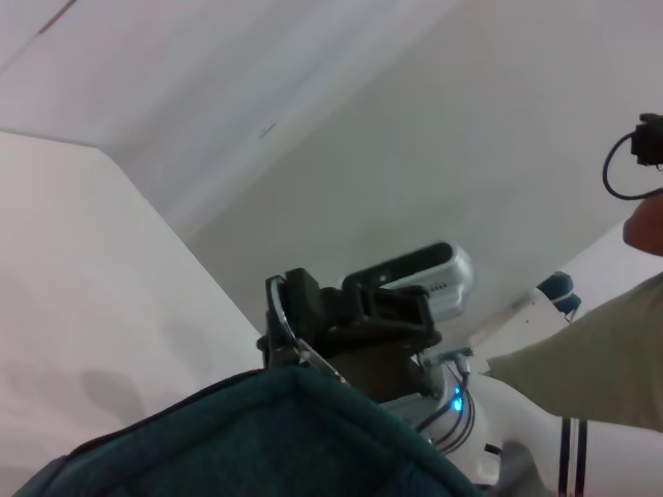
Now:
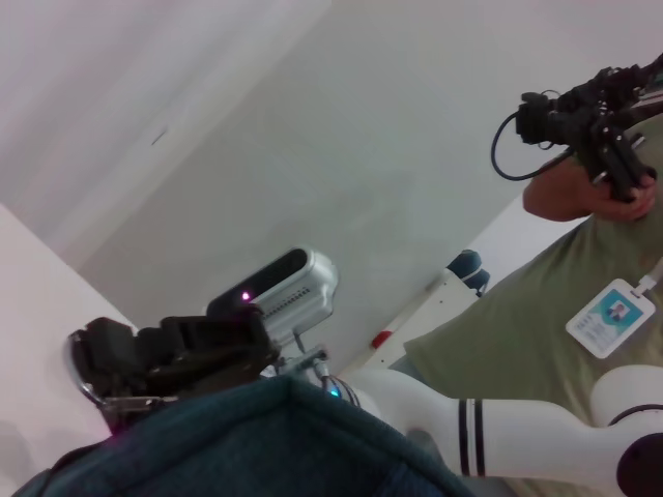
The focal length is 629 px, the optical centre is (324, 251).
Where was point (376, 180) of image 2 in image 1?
[473, 191]
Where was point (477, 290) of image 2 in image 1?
[565, 314]
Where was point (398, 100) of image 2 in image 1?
[505, 112]
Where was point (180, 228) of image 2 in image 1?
[274, 219]
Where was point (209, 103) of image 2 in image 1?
[318, 100]
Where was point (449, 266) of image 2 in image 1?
[539, 286]
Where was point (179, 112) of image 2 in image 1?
[290, 106]
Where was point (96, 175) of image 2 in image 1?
[208, 160]
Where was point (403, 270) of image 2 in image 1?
[491, 285]
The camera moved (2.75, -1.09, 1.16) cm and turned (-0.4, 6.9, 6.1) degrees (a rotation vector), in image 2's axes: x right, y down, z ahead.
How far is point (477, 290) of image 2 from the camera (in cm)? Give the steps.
In image 1: (565, 314)
Lens distortion: small
Corrected for the turn = (565, 314) rotated by (0.4, -6.9, -6.1) degrees = (486, 286)
Parallax in x = 486 − 477 = 9 px, too small to triangulate
Estimated depth ≈ 183.2 cm
